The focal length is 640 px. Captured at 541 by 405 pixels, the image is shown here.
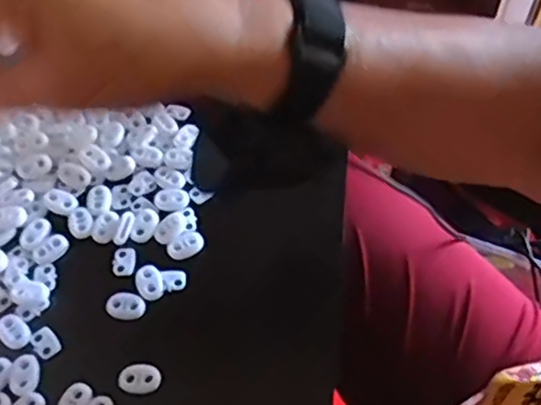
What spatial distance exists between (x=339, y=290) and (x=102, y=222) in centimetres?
17.5

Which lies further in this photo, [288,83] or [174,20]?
[288,83]

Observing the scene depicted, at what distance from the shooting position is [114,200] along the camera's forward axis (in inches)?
16.78

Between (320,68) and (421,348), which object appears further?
(421,348)

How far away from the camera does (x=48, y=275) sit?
0.399 meters

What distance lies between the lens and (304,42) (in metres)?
0.265

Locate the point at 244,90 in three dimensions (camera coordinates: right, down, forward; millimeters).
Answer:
(-11, -48, 272)

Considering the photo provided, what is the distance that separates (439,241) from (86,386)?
28.1 cm

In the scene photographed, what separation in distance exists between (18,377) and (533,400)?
0.893 ft

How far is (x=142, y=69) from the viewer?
0.249 metres

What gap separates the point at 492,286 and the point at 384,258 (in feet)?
0.326

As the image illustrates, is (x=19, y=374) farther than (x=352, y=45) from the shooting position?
Yes

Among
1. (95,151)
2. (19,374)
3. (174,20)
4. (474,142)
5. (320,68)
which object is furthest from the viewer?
(95,151)

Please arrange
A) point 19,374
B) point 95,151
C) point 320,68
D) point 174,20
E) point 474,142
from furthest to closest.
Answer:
point 95,151 → point 19,374 → point 474,142 → point 320,68 → point 174,20

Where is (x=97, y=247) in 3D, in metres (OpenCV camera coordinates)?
(-0.110, 0.028, 0.409)

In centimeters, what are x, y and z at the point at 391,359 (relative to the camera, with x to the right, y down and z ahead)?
(8.8, 11.5, 46.2)

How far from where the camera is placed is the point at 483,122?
1.046 ft

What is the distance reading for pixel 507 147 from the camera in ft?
1.093

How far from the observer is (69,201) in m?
0.425

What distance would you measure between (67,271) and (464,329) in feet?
0.943

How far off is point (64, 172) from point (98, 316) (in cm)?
10.5

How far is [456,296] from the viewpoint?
482 millimetres

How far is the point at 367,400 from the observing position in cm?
45.2
